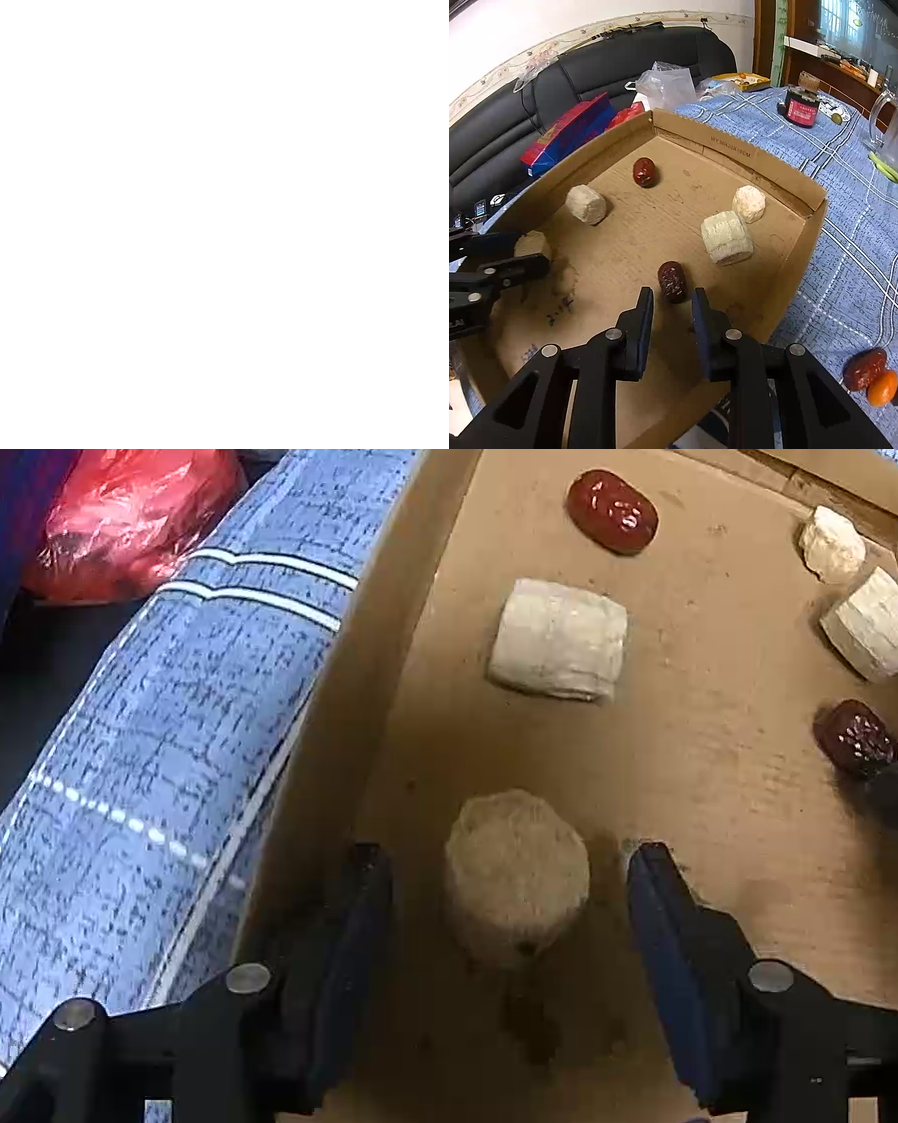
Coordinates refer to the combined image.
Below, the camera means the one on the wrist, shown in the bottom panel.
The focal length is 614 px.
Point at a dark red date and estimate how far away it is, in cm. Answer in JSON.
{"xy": [857, 737], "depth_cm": 16.1}
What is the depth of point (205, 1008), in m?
0.07
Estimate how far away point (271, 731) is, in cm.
14.0
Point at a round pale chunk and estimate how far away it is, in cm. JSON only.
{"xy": [515, 876], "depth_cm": 11.5}
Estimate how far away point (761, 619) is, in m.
0.19
